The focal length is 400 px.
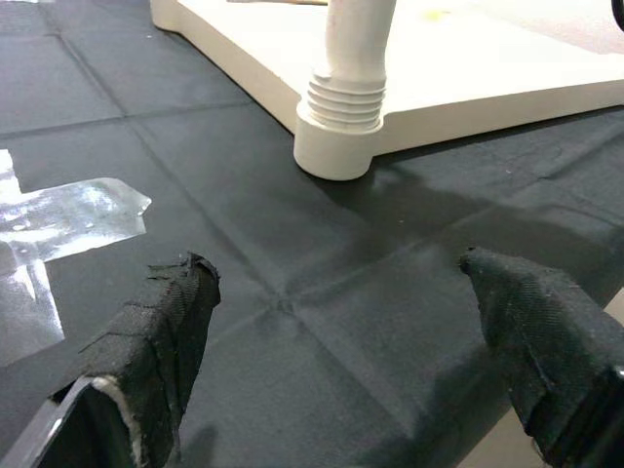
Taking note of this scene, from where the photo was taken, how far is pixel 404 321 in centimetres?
18.3

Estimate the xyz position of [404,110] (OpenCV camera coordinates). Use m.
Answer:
(0.061, -0.084, 0.271)

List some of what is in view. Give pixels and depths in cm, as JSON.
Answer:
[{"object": "socket", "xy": [341, 136], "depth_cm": 23.4}]

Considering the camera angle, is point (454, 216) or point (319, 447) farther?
point (454, 216)

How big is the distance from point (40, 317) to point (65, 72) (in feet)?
0.915

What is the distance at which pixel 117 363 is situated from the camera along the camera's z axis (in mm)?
61

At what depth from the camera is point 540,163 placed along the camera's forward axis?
0.335 m

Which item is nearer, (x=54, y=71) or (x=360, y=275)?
(x=360, y=275)

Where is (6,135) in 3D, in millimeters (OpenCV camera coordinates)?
(-202, -65, 258)

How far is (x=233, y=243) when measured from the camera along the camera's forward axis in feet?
0.687

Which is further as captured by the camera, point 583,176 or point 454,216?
point 583,176

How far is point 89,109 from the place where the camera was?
0.989 feet

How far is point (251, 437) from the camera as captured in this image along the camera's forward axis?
0.134 m

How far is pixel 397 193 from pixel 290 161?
0.078 meters

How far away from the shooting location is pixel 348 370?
0.160 m

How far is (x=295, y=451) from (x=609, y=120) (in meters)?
0.504

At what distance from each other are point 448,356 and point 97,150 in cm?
24.6

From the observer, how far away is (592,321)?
0.220ft
